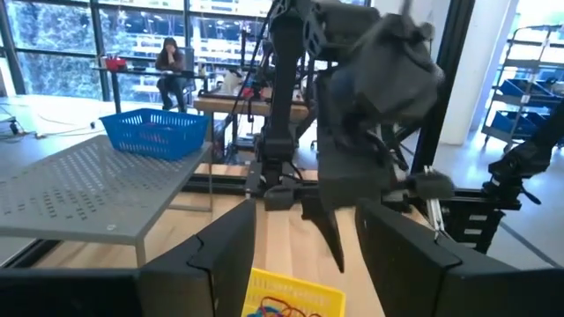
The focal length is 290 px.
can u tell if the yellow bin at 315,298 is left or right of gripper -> Right.
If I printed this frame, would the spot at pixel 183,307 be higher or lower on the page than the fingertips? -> Lower.
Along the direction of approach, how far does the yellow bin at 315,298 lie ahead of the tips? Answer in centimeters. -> About 18.4 centimeters.
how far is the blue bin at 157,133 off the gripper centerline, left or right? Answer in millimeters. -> 210 millimeters to the left.
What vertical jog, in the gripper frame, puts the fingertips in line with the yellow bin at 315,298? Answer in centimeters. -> 23.3 centimeters down.
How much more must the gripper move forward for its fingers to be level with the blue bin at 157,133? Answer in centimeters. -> About 33.7 centimeters.
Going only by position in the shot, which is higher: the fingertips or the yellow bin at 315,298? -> The fingertips.
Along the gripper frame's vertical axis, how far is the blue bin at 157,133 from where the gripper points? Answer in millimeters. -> 56 millimeters down.
